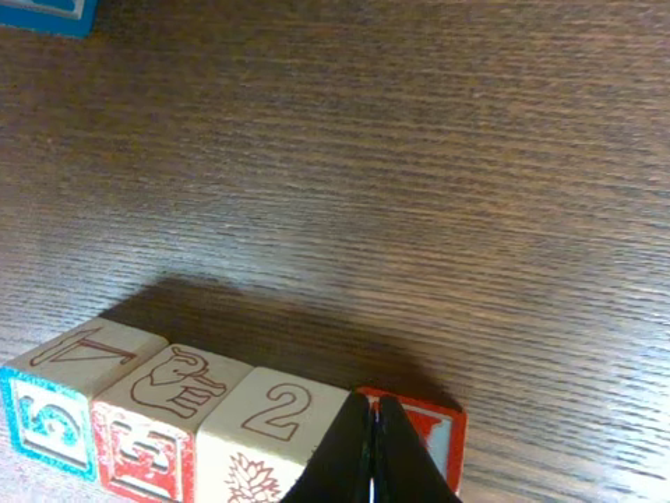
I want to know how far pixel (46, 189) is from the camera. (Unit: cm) 14.3
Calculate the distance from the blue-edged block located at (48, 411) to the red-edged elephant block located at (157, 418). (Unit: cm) 3.5
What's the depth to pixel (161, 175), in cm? 12.7
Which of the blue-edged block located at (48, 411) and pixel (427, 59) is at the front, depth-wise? pixel (427, 59)
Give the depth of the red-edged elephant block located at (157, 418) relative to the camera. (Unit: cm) 11.1
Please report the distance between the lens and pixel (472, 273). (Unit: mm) 104
